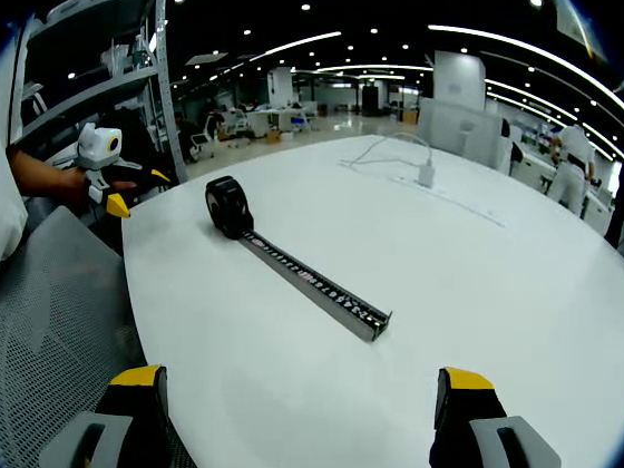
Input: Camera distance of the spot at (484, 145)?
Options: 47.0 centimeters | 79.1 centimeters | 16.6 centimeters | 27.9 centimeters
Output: 79.1 centimeters
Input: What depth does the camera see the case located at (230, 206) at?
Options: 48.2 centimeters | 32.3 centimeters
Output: 32.3 centimeters
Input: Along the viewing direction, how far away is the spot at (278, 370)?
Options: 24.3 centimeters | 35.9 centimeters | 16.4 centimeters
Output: 16.4 centimeters
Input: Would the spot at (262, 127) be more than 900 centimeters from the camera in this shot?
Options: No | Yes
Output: No
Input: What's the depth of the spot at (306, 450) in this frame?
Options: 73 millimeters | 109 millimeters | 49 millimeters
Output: 109 millimeters
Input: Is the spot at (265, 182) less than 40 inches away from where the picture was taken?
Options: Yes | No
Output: Yes
